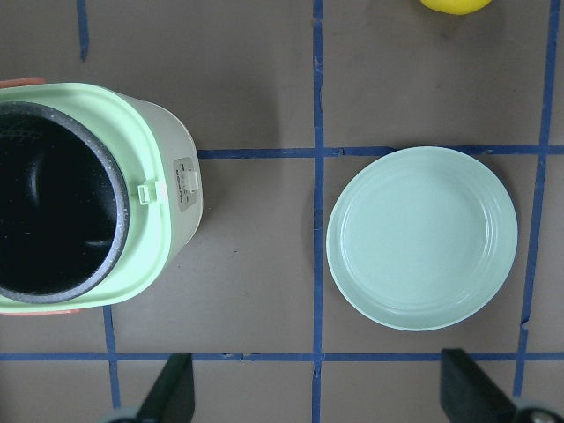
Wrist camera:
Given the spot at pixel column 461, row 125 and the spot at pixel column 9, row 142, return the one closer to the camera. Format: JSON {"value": "spot at pixel column 9, row 142"}
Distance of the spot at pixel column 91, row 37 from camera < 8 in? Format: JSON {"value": false}
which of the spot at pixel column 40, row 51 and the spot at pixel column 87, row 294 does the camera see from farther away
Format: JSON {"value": "spot at pixel column 40, row 51"}
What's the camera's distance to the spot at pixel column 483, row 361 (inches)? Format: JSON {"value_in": 19.0}
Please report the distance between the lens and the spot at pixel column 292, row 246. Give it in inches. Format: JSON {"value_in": 18.2}
